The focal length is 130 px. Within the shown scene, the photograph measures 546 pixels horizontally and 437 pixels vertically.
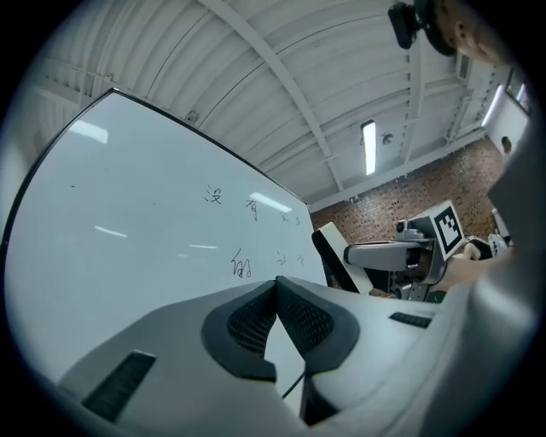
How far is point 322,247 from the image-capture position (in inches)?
6.40

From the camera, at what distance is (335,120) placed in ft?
4.409

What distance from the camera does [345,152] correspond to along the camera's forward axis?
183.1 centimetres

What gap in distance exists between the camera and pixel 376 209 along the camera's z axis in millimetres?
2252

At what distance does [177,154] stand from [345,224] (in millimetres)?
2930

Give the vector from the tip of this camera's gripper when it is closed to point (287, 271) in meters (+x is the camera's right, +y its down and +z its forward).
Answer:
(0.044, 0.153, 0.357)

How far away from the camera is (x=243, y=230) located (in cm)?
37.9

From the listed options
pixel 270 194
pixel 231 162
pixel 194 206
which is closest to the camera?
pixel 194 206

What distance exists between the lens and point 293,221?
26.65 inches

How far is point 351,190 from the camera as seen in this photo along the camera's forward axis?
2.617 m

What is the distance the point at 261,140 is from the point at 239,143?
292 millimetres

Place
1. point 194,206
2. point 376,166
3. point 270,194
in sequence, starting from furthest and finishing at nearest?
point 376,166, point 270,194, point 194,206

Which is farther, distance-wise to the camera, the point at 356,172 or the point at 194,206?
the point at 356,172

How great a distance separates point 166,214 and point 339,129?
81.48 inches

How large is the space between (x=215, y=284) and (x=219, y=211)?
18.6 cm

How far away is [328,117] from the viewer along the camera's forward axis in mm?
1305

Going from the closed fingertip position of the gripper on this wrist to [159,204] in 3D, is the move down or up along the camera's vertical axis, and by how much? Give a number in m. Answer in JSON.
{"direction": "up", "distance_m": 0.081}

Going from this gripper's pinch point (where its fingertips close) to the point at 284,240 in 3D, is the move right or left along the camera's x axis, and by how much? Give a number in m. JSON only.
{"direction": "right", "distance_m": 0.039}

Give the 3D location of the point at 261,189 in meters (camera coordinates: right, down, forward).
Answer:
(-0.051, -0.119, 0.540)

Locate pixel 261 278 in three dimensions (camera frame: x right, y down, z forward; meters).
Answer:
(-0.035, 0.180, 0.357)

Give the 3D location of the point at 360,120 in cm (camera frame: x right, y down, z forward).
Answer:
(120.8, -134.9, 133.3)

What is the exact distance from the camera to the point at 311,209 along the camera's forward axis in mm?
3074

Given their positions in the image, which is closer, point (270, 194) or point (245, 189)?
point (245, 189)

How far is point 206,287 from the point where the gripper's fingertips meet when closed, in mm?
212

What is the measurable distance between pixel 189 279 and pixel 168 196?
0.181 meters

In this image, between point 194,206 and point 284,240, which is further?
point 284,240

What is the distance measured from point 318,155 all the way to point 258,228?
191.4 cm
